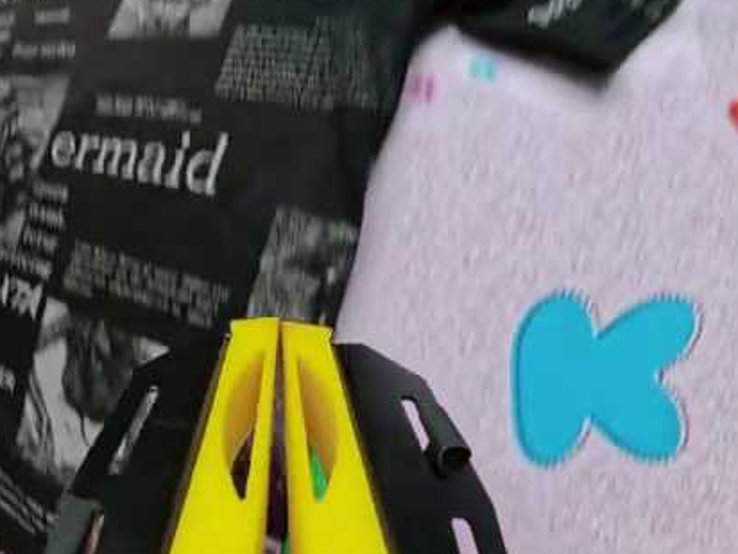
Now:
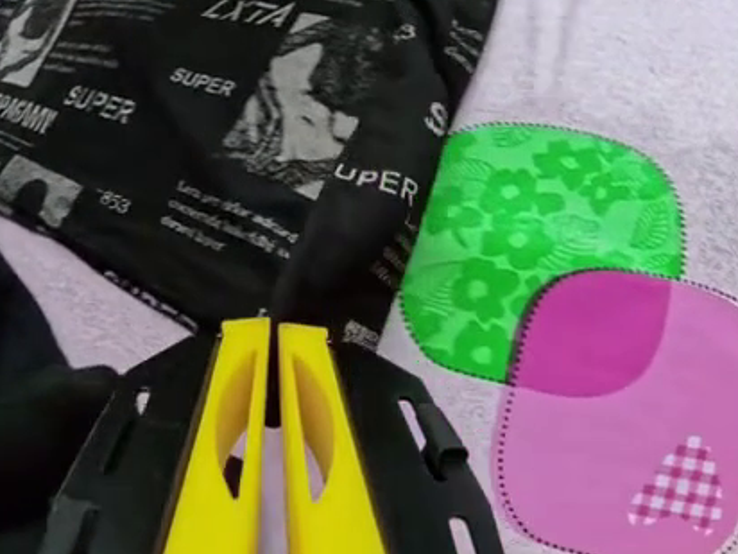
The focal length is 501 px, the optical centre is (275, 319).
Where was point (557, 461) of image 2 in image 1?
out of view
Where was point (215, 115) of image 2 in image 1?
[8, 406]
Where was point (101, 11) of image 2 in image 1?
out of view
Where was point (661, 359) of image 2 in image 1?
out of view
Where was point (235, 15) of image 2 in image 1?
[4, 296]
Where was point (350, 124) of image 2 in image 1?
[95, 433]
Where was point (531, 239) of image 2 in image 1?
hidden
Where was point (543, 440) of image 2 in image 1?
out of view
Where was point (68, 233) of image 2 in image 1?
out of view
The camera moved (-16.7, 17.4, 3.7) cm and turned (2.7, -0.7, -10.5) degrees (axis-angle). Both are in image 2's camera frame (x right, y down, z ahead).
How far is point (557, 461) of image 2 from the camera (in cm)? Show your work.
Match in image 1: out of view, so can't triangulate
Estimated depth ~ 20.3 cm
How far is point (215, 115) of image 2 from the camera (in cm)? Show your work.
Match in image 1: (8, 406)
Lens distortion: too large to triangulate
Estimated depth ~ 30.2 cm
